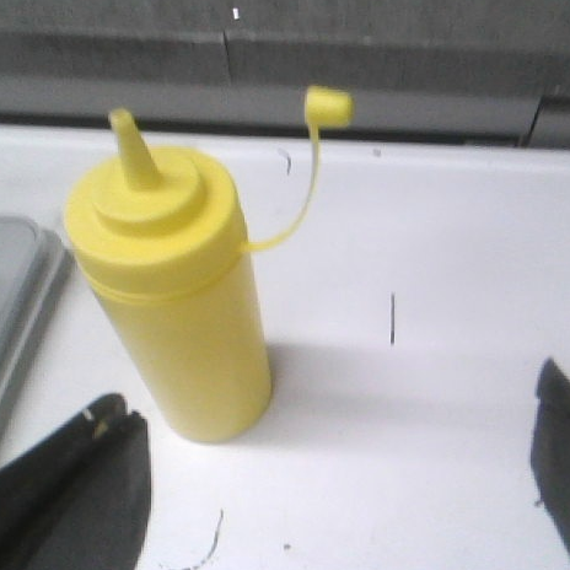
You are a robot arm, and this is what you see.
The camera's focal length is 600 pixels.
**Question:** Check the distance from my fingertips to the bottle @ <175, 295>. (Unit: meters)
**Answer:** 0.112 meters

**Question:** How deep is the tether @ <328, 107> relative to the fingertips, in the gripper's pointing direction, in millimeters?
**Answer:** 71 millimeters

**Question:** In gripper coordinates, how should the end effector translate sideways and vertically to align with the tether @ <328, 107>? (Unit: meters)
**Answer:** 0.002 meters left; 0.054 meters up

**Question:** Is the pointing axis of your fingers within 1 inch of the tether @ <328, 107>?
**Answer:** No

